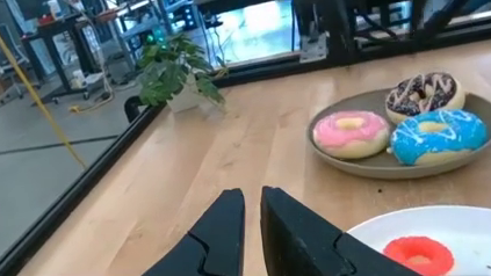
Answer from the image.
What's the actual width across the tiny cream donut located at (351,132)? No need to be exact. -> My estimate is 81 millimeters.
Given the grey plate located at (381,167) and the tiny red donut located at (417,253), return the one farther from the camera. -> The grey plate is more distant.
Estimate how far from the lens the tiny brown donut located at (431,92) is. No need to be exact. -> I'd say 445 millimeters.
